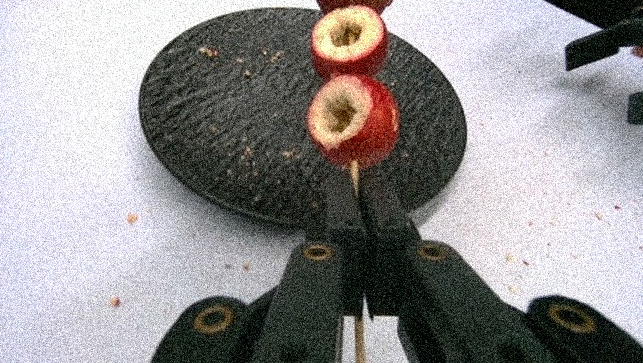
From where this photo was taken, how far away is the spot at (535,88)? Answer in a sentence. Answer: The spot at (535,88) sits 298 millimeters from the camera.
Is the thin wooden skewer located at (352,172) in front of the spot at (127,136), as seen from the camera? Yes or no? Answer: yes
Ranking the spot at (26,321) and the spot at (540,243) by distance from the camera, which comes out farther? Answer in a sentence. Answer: Of the spot at (26,321) and the spot at (540,243), the one farther from the camera is the spot at (540,243).
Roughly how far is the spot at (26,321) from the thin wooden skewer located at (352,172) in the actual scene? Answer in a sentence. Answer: Measured point to point, the spot at (26,321) and the thin wooden skewer located at (352,172) are 150 millimeters apart.
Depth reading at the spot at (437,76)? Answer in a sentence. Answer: From the viewpoint of this photo, the spot at (437,76) is 250 millimeters away.
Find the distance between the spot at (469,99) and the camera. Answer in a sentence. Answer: From the lens, the spot at (469,99) is about 276 millimeters away.
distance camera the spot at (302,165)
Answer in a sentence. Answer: The z-distance from the camera to the spot at (302,165) is 192 millimeters.
